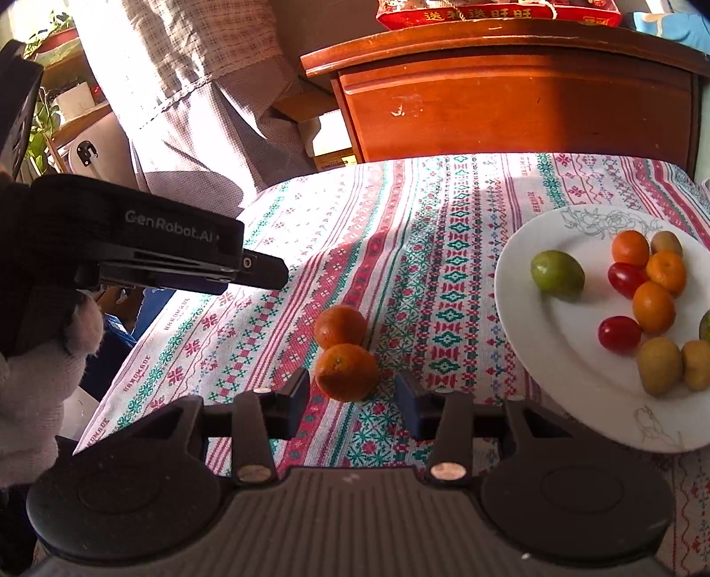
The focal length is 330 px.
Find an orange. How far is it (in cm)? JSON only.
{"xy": [346, 369], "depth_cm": 15.6}
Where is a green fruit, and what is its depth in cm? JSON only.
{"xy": [558, 275], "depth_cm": 16.1}
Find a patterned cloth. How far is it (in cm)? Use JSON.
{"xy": [405, 241], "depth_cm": 26.4}
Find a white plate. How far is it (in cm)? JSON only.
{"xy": [595, 383], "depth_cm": 12.4}
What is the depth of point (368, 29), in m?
0.571
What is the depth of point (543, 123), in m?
0.273
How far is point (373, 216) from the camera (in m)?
0.307
